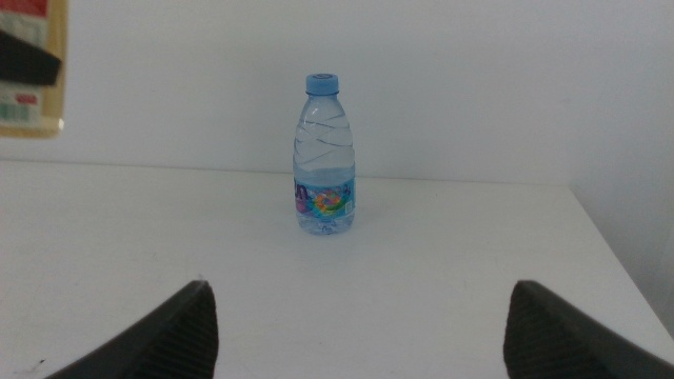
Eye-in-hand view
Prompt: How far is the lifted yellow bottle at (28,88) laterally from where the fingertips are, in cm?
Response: 21 centimetres to the left

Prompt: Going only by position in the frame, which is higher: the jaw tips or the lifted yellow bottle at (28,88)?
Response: The lifted yellow bottle at (28,88)

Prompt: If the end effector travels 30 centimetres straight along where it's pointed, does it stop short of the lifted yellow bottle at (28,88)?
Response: No

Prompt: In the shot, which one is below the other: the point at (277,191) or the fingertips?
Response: The fingertips

